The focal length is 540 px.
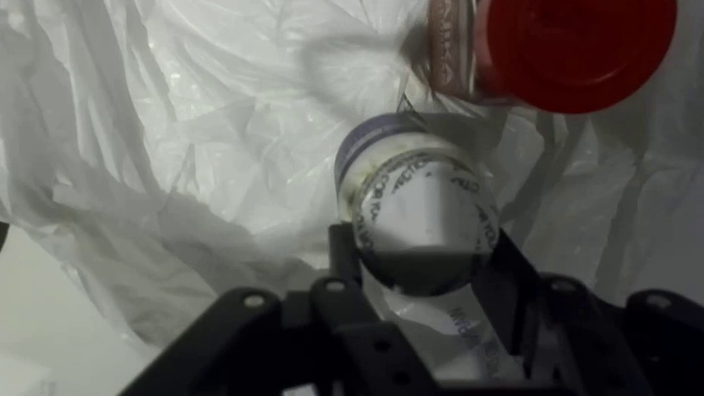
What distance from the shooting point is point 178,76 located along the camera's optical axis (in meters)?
0.233

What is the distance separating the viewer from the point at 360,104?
0.768ft

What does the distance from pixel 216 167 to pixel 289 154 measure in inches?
1.34

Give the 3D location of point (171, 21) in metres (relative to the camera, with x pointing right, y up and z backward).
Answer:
(-0.077, 0.076, -0.228)

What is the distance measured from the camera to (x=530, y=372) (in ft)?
0.421

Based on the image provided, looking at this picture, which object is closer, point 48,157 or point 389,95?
point 48,157

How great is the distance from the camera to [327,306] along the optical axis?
0.118 metres

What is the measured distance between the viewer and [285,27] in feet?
0.747

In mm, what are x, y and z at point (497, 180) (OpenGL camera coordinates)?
(63, 8, -241)

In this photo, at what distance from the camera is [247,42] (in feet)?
0.757

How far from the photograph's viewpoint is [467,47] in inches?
6.54

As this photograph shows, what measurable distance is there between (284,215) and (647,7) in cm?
16.1

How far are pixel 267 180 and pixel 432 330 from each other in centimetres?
9.7

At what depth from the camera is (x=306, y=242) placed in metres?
0.250

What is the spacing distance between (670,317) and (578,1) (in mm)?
74

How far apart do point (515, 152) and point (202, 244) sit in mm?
145

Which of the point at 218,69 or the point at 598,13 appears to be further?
the point at 218,69

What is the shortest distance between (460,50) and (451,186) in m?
0.053

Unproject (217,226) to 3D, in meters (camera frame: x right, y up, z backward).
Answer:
(-0.062, -0.013, -0.249)

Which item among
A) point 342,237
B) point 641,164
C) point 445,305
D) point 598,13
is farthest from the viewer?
point 641,164

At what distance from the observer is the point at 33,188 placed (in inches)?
7.57

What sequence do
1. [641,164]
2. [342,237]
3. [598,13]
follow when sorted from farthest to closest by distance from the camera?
[641,164] > [342,237] > [598,13]
